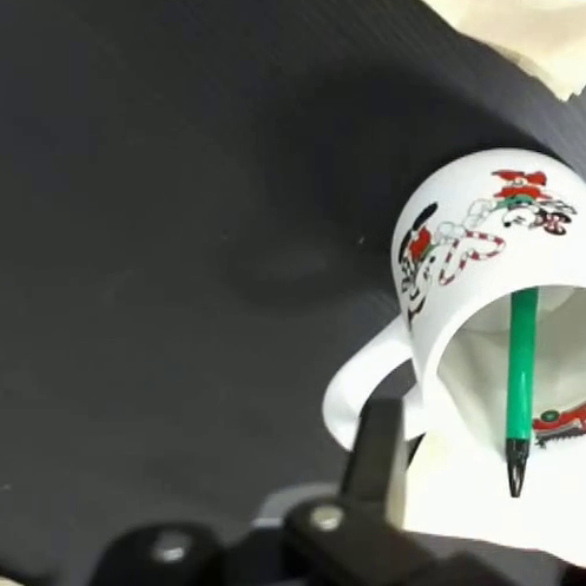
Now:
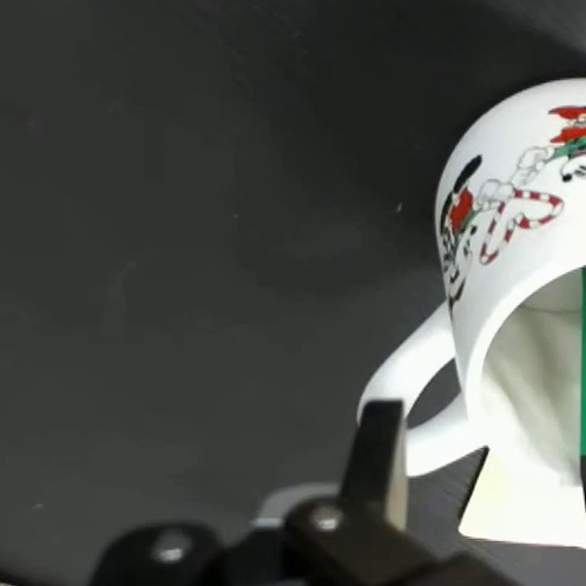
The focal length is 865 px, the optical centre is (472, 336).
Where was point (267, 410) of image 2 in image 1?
[229, 407]
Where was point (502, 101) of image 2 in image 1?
[453, 162]
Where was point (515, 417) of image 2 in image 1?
[456, 409]
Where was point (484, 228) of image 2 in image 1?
[441, 258]
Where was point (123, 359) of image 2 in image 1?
[108, 354]
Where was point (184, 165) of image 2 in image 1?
[187, 193]
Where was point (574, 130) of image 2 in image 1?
[512, 188]
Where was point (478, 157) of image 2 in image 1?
[434, 204]
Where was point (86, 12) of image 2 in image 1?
[124, 65]
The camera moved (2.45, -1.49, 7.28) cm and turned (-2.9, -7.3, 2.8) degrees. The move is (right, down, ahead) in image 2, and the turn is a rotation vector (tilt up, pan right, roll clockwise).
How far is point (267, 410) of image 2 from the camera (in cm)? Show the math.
Match in image 1: (229, 407)
Lens distortion: small
Corrected for the turn = (229, 407) rotated by (2.9, 7.3, -2.8) degrees = (347, 371)
Disparity in x = 347 − 267 = 80 px
Pixels from centre = 347 − 472 = -125 px
Depth = (focal length × move right − pixels from centre × move ahead) / disparity = (865 × 2.45 − (-125) × 7.28) / 80 = (2119.25 − (-910)) / 80 = 3029.25 / 80 = 37.9 cm
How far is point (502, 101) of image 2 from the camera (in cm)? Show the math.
Match in image 1: (453, 162)
Lens distortion: small
Corrected for the turn = (453, 162) rotated by (2.9, 7.3, -2.8) degrees = (554, 113)
Disparity in x = 554 − 502 = 52 px
Pixels from centre = 554 − 472 = 82 px
Depth = (focal length × move right − pixels from centre × move ahead) / disparity = (865 × 2.45 − 82 × 7.28) / 52 = (2119.25 − 596.96) / 52 = 1522.29 / 52 = 29.3 cm
